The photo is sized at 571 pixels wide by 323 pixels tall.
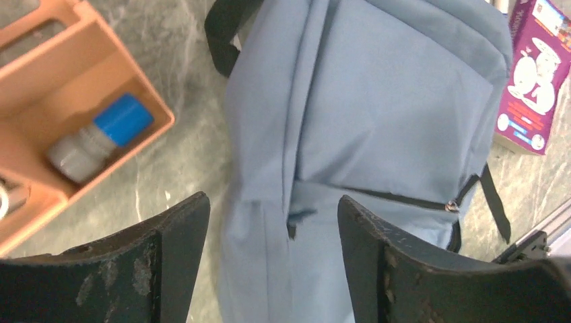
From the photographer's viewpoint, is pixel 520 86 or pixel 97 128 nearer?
pixel 97 128

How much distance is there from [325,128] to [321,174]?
3.9 cm

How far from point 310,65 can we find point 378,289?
164 millimetres

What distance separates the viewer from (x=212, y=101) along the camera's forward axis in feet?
0.80

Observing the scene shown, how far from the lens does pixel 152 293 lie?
8.4cm

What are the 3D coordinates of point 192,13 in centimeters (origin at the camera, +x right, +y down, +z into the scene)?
(-7.2, -11.8, 22.7)

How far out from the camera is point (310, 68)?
208 mm

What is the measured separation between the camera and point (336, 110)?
231 mm

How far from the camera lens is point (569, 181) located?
22.36 inches

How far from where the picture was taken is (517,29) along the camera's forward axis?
1.287ft

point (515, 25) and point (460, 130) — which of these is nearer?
point (460, 130)

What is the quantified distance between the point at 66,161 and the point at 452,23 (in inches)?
13.21

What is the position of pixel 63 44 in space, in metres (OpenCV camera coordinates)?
(-0.100, -0.054, 0.130)

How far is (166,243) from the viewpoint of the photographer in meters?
0.09

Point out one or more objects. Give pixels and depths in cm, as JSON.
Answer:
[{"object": "blue-capped bottle", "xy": [102, 138], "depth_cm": 19.0}, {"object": "bag", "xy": [376, 114], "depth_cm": 25.2}]

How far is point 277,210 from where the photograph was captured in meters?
0.20

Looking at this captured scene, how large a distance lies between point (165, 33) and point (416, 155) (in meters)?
0.25
